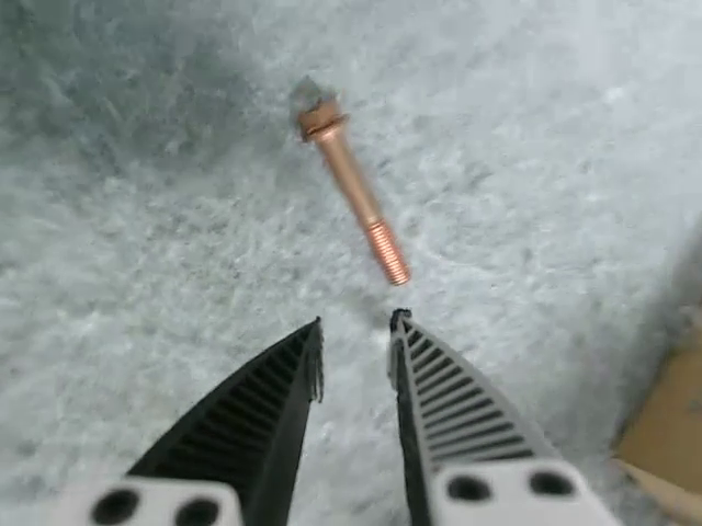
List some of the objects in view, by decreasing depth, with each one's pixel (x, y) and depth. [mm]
1. brown cardboard box: [660, 448]; 232 mm
2. copper bolt: [321, 122]; 177 mm

